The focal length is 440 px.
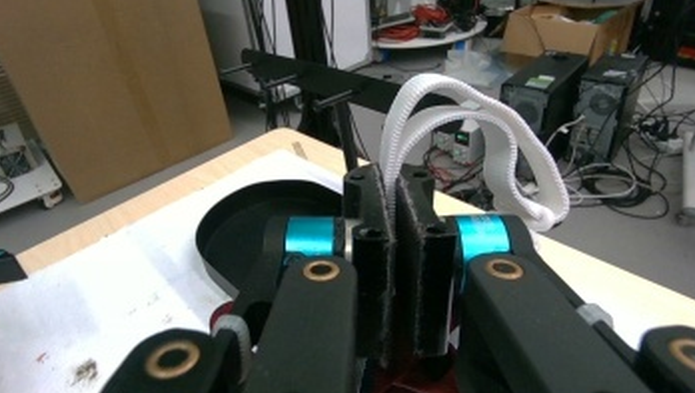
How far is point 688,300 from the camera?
38.0 centimetres

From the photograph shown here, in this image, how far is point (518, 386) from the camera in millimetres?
56

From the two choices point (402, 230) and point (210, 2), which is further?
point (210, 2)

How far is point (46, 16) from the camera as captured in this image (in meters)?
1.426

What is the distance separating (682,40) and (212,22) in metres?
2.400

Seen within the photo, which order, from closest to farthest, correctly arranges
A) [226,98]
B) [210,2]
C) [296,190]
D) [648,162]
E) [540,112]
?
1. [296,190]
2. [540,112]
3. [648,162]
4. [210,2]
5. [226,98]

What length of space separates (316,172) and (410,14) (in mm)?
2604

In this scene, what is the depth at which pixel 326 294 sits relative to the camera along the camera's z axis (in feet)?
0.210

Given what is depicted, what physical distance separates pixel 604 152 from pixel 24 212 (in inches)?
88.31

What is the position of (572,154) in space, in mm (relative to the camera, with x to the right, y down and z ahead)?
(830, -156, 1612)

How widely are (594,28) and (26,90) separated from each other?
7.793 ft

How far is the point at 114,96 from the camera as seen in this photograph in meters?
1.663

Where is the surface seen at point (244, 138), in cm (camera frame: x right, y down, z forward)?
(-49.2, -27.8, 206.1)

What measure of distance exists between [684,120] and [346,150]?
189.2 centimetres

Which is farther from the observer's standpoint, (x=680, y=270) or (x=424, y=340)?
(x=680, y=270)

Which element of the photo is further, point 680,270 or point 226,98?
point 226,98

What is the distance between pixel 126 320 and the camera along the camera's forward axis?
400 mm

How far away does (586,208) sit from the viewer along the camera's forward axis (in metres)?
1.446

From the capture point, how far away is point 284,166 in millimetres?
601

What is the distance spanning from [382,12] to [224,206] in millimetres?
2756

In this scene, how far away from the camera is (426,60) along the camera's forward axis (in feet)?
8.989

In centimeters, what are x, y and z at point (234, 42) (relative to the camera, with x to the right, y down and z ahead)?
(-56.7, -77.3, 214.4)

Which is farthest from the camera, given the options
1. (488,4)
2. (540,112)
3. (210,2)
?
(488,4)
